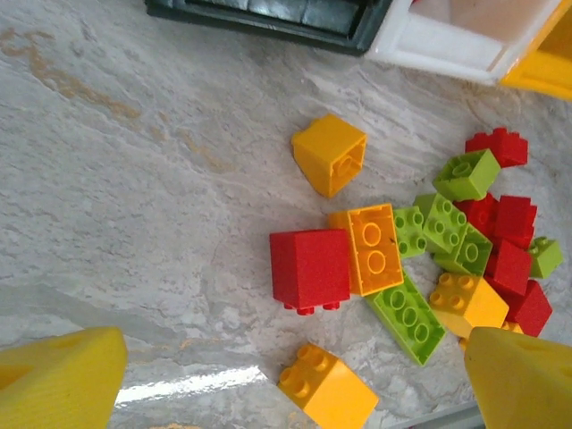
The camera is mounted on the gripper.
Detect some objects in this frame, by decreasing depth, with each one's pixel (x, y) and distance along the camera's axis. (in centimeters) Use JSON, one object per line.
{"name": "green toy brick", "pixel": [546, 254], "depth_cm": 27.2}
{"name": "yellow plastic bin", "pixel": [546, 68], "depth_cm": 26.7}
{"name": "red toy brick", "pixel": [532, 311], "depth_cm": 25.9}
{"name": "red toy brick", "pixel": [508, 148], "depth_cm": 25.7}
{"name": "red toy brick", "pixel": [482, 214], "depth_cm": 25.5}
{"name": "green toy brick", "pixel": [471, 256], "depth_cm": 25.3}
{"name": "red toy brick", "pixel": [516, 215], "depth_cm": 25.2}
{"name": "red toy brick", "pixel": [508, 266], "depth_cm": 25.0}
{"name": "green toy brick", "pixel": [469, 175], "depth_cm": 23.7}
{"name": "green toy brick", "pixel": [443, 225], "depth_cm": 23.4}
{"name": "orange toy brick", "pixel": [462, 303], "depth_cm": 23.2}
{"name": "green toy brick", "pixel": [401, 308], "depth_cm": 23.2}
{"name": "white plastic bin", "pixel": [475, 40], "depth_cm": 22.7}
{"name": "green toy brick", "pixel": [408, 222], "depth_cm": 22.3}
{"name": "orange toy brick", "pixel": [374, 255], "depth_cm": 20.3}
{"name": "orange toy brick", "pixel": [330, 153], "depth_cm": 19.2}
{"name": "black plastic bin", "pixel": [351, 27], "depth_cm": 19.0}
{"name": "orange toy brick", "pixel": [319, 382], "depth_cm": 17.9}
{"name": "red toy brick", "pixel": [310, 269], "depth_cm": 17.8}

